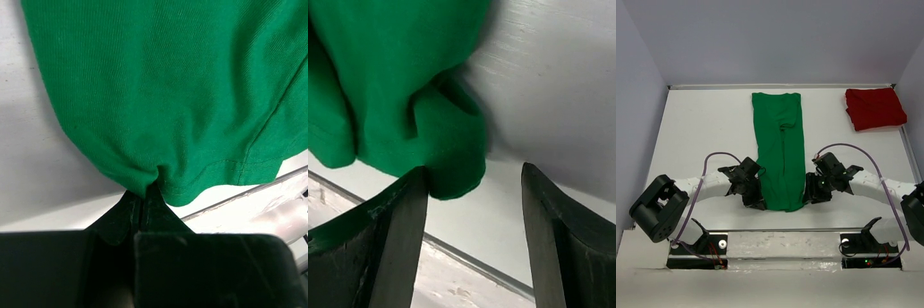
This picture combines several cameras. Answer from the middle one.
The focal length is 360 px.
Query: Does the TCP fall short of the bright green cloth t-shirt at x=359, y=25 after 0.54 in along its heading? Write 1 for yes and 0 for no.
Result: 1
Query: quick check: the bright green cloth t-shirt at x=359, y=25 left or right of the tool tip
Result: left
